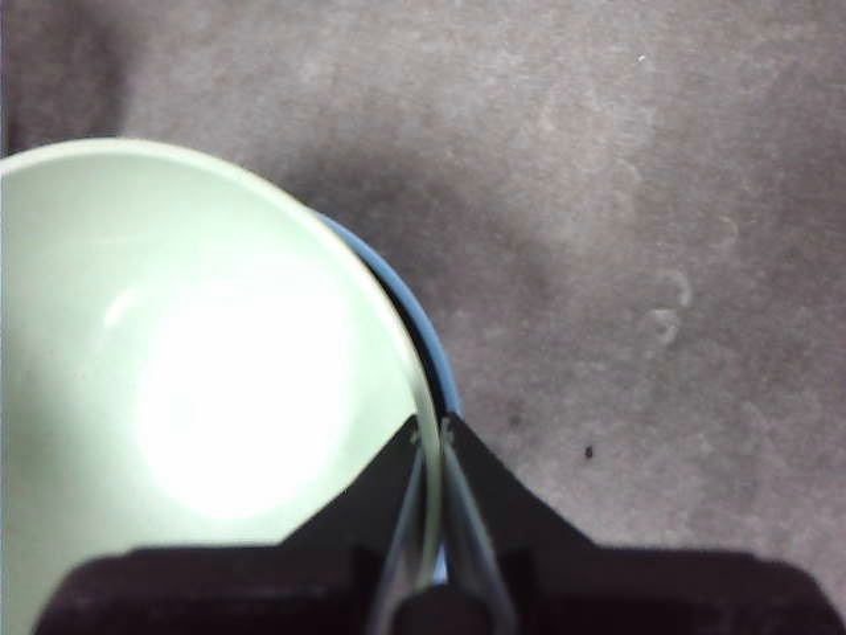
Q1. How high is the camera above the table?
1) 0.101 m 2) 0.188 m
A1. 2) 0.188 m

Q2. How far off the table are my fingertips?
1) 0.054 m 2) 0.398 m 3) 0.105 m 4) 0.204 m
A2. 1) 0.054 m

